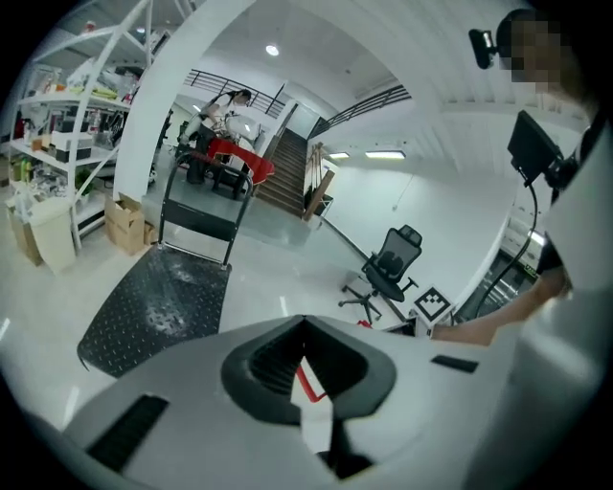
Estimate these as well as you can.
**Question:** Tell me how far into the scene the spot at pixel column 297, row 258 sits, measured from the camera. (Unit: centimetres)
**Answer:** 159.6 centimetres or so.

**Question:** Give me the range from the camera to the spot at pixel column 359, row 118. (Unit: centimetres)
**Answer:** Around 256.7 centimetres.

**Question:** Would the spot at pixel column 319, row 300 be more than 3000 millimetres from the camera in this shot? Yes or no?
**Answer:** No

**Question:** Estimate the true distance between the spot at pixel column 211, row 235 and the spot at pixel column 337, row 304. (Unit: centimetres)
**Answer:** Just about 144.2 centimetres.

